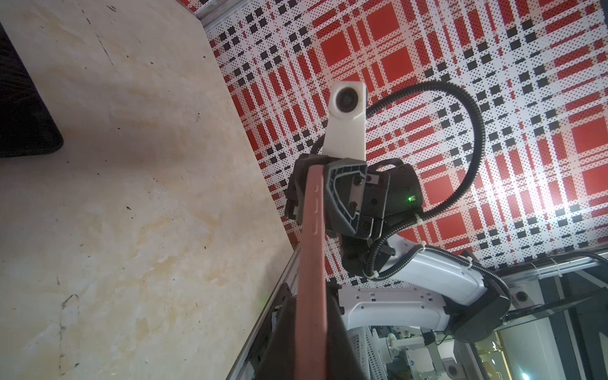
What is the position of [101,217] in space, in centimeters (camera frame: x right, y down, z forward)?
(-22.9, 3.1, 23.6)

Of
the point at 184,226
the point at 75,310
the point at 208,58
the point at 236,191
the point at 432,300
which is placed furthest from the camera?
the point at 208,58

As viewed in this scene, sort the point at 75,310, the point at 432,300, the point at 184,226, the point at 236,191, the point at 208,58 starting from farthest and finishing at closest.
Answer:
the point at 208,58, the point at 236,191, the point at 432,300, the point at 184,226, the point at 75,310

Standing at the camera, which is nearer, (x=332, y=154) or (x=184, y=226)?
(x=332, y=154)

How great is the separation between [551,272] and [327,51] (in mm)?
864

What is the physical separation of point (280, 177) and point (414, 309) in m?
0.505

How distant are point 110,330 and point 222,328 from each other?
0.506 ft

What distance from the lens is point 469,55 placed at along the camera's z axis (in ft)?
1.852

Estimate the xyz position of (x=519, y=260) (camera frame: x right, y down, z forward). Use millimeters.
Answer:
(626, 201, 636)

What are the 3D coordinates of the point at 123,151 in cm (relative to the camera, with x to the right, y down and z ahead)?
(-24.5, -4.5, 28.3)

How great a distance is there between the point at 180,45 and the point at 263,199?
0.389 meters

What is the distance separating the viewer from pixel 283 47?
0.647 m

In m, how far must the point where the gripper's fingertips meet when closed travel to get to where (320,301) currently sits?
0.022

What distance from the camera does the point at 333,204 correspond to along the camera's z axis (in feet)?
0.525

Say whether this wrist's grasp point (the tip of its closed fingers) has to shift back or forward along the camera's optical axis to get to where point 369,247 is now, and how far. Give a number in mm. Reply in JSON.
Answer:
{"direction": "forward", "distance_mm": 194}

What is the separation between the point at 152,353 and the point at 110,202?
0.548 feet

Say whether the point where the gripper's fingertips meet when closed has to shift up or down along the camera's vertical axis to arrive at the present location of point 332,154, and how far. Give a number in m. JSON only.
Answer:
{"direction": "up", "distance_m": 0.084}

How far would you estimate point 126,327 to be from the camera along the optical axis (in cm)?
22.4

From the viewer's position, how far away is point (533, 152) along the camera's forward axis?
0.578 metres

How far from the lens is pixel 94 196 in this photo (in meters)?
0.237

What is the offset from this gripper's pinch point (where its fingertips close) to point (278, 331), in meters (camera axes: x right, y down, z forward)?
(-0.010, -0.006, -0.022)

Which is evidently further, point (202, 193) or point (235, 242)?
point (235, 242)

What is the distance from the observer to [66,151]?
0.744 ft

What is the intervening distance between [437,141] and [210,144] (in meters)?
0.602

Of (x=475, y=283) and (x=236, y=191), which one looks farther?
(x=236, y=191)

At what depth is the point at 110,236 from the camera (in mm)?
238

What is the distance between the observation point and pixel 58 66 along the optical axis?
0.247 metres
